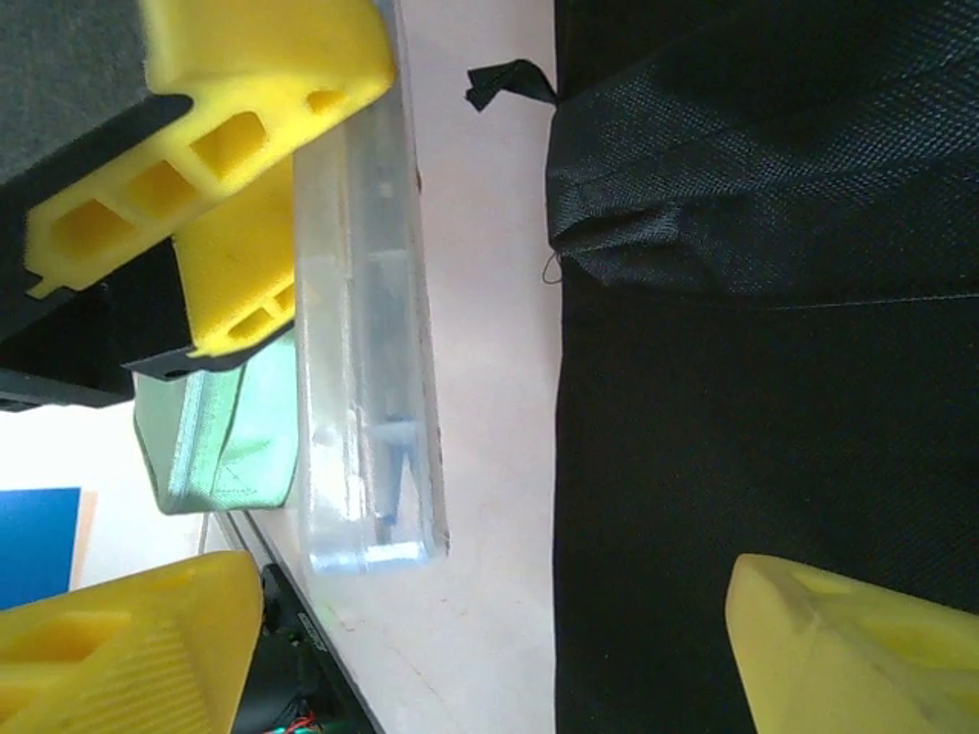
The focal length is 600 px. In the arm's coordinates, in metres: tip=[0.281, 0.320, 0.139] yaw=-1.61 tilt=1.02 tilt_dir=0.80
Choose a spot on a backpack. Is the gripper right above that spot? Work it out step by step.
Backpack: at (765, 383)
Where the gripper would land: (766, 535)
Offset right in the image ≈ 0.004 m
Offset up in the image ≈ 0.038 m
Image right, in the arm's axes = (cos(yaw), sin(yaw)) = (cos(-1.61), sin(-1.61)) = (-0.039, -0.999)
Image up, in the arm's axes = (-sin(yaw), cos(yaw)) = (0.999, -0.039)
Move = offset right × image right + offset up × image up = 0.004 × (-0.039, -0.999) + 0.038 × (0.999, -0.039) = (0.038, -0.005) m
New position = tip + move = (0.281, 0.320) + (0.038, -0.005) = (0.319, 0.315) m
Distance to move = √(0.038² + (-0.005)²) = 0.038 m
Lined up (within 0.02 m)? 0.038 ≥ 0.02, so no
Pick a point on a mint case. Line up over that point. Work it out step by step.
Mint case: at (222, 442)
Where the gripper would land: (766, 535)
Offset right in the image ≈ -0.391 m
Offset up in the image ≈ 0.027 m
Image right, in the arm's axes = (cos(yaw), sin(yaw)) = (cos(-1.61), sin(-1.61)) = (-0.039, -0.999)
Image up, in the arm's axes = (-sin(yaw), cos(yaw)) = (0.999, -0.039)
Move = offset right × image right + offset up × image up = -0.391 × (-0.039, -0.999) + 0.027 × (0.999, -0.039) = (0.042, 0.390) m
New position = tip + move = (0.281, 0.320) + (0.042, 0.390) = (0.323, 0.710) m
Distance to move = √(0.042² + 0.390²) = 0.392 m
Already lined up (within 0.02 m)? 0.392 ≥ 0.02, so no
